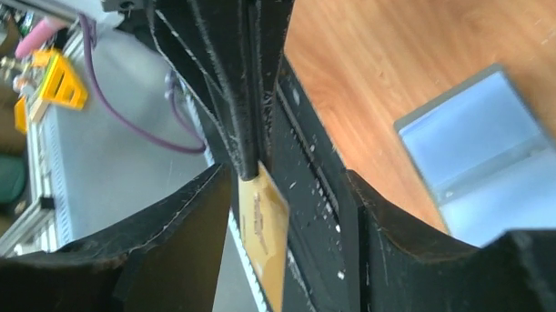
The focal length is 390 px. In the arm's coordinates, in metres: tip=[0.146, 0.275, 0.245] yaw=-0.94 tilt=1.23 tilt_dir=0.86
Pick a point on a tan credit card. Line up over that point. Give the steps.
Tan credit card: at (263, 201)
Spot straight below the gripper: (435, 210)
Gap right in the picture ≈ -0.020 m
Gap up in the picture ≈ -0.007 m, after correcting for the viewing angle (in raw pixels, the point is above the landing spot)
Picture right, in the arm's axes = (cos(yaw), sin(yaw)) = (cos(-0.94), sin(-0.94)) = (0.590, -0.808)
Picture up, in the arm's axes = (-sin(yaw), cos(yaw)) = (0.808, 0.590)
Move = gap right · picture right + gap up · picture up = -0.020 · (0.590, -0.808) + (-0.007) · (0.808, 0.590) = (-0.017, 0.012) m
Goal = tip + move = (0.146, 0.275) + (-0.017, 0.012) = (0.129, 0.287) m
Length of the move = √((-0.017)² + 0.012²) = 0.021 m
Lined up before the move (within 0.02 m)? 0.021 ≥ 0.02, so no
